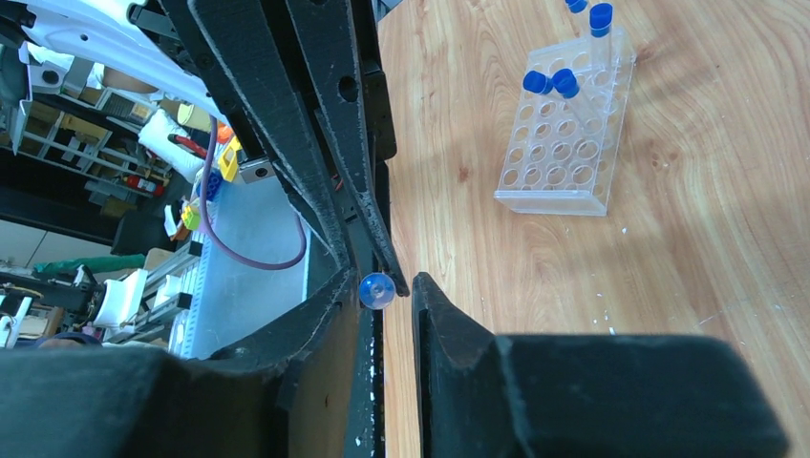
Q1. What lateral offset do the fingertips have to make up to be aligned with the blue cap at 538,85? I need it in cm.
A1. Right: 9.2 centimetres

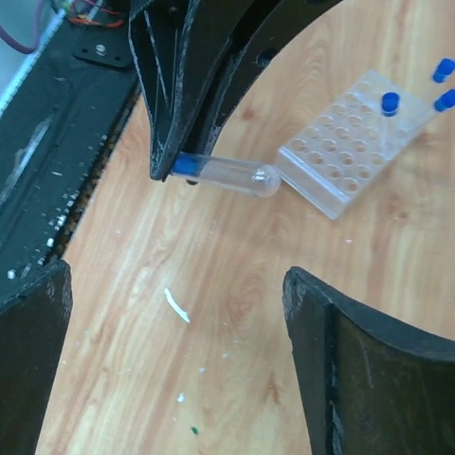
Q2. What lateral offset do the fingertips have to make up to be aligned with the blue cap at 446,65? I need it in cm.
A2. Right: 20.9 centimetres

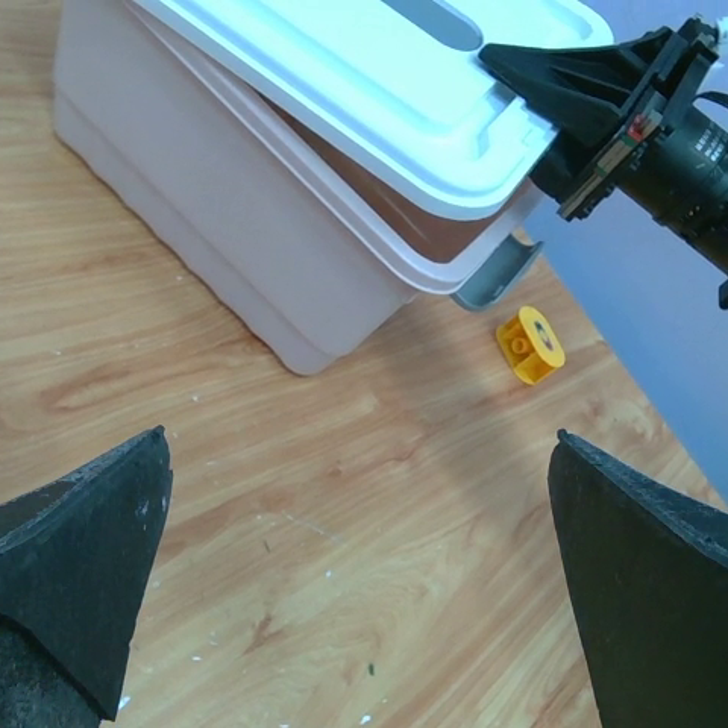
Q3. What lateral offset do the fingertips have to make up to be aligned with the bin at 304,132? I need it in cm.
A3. Left: 3.1 centimetres

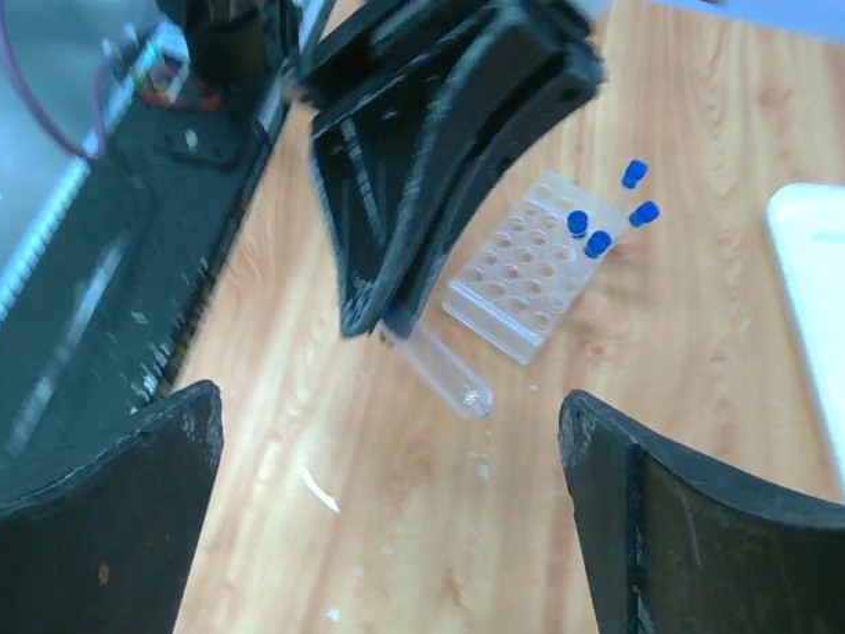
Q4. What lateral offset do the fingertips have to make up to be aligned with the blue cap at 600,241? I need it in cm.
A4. Right: 12.2 centimetres

